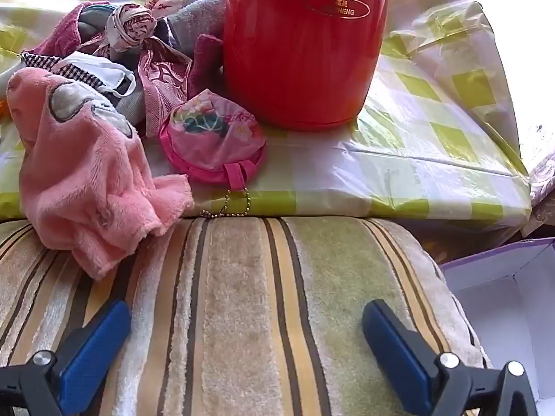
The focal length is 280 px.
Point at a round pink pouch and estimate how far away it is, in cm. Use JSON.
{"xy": [213, 136], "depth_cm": 17.8}
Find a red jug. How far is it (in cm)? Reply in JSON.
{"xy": [304, 28], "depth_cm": 14.3}
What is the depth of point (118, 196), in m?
0.102
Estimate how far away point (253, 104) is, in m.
0.209
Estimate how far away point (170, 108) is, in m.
0.191
